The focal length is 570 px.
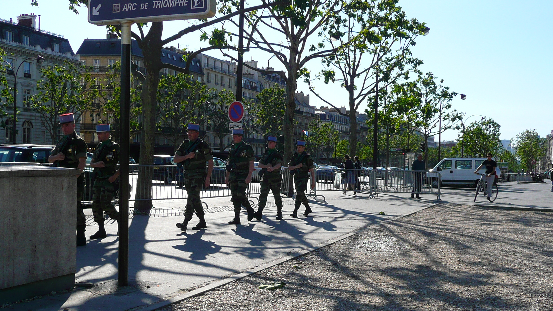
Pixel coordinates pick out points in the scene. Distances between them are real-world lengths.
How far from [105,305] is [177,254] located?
8.48ft

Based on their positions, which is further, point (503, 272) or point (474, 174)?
point (474, 174)

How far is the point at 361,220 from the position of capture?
39.6 feet

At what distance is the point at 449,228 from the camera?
36.6 feet

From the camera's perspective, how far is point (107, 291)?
195 inches

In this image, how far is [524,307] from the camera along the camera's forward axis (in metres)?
4.77

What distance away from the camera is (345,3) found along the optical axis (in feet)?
73.8

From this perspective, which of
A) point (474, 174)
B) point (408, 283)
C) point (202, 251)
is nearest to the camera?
point (408, 283)

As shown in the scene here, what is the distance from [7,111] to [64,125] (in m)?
52.4

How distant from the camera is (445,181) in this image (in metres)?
38.9

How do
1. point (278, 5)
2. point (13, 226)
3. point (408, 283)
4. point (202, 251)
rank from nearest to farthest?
point (13, 226), point (408, 283), point (202, 251), point (278, 5)

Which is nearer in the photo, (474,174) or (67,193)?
(67,193)

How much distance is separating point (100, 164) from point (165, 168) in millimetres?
5018

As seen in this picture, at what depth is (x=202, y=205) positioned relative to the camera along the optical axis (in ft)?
51.3

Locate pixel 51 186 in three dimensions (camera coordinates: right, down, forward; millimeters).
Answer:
(-1892, 262, 4743)

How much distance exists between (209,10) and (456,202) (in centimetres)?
1706

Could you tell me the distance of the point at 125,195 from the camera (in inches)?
199

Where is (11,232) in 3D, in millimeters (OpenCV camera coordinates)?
(-2040, 595, 4344)

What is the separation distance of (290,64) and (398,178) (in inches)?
245

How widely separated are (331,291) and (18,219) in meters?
2.79

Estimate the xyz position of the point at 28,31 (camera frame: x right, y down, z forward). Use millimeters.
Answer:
(-26778, -13342, 61253)

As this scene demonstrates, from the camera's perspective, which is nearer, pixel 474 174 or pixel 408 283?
pixel 408 283

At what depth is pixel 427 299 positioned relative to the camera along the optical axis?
16.5 ft
